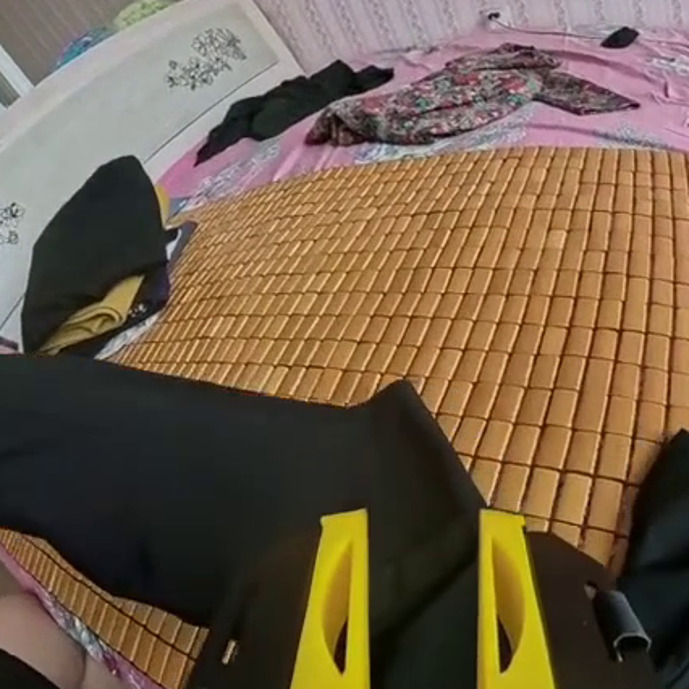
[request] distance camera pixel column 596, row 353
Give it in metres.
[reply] Roughly 0.333 m
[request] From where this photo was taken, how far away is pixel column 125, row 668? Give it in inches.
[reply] Roughly 13.3 in
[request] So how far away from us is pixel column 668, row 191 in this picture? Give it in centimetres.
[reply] Roughly 44.8 cm
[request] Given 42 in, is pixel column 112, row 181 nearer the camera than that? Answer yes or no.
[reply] Yes
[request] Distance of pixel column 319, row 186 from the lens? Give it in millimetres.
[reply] Roughly 771 mm
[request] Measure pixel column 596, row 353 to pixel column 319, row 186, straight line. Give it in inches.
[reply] Roughly 22.3 in
